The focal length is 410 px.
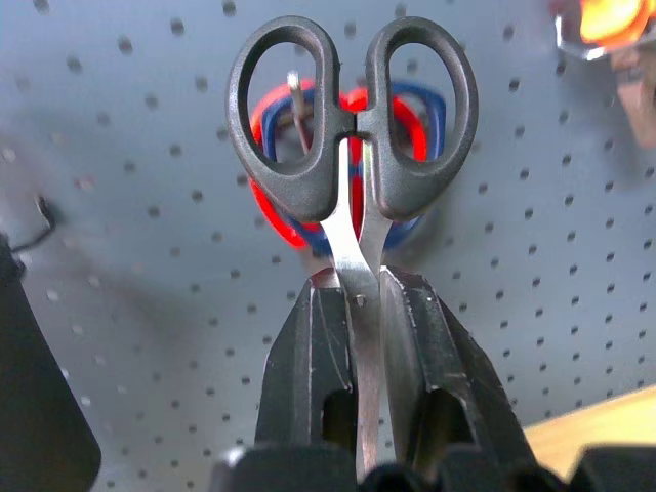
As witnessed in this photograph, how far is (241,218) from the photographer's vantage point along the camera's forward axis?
0.711ft

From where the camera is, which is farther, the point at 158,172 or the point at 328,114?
the point at 158,172

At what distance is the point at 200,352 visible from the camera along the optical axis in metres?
0.249

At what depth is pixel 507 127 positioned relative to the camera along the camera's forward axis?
21.3cm

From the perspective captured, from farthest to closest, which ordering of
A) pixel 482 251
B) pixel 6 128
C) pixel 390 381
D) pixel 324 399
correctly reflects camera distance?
pixel 482 251 → pixel 6 128 → pixel 390 381 → pixel 324 399

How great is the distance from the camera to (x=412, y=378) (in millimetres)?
68

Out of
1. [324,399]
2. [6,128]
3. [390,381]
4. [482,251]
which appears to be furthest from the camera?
[482,251]

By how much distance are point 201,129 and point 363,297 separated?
138 mm

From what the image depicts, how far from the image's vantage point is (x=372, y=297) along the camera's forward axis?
0.329ft

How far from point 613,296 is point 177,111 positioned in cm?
29.5

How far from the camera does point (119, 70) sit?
0.182m

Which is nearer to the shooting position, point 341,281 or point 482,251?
point 341,281

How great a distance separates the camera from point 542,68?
0.665 feet

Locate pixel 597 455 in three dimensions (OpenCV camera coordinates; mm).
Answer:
(36, 28, 53)

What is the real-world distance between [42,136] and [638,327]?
1.267ft

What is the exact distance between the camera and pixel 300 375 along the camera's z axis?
65 mm

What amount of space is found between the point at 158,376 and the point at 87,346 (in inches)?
1.77

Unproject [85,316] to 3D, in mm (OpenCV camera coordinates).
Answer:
(-139, 39, 230)

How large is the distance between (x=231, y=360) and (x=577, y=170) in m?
0.236

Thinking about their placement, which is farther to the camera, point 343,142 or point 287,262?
point 287,262

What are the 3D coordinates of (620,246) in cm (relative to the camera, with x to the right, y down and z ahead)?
(18.8, -0.1, 25.8)

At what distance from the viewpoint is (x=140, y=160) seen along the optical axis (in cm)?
19.8

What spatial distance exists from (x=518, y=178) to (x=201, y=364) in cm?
21.9
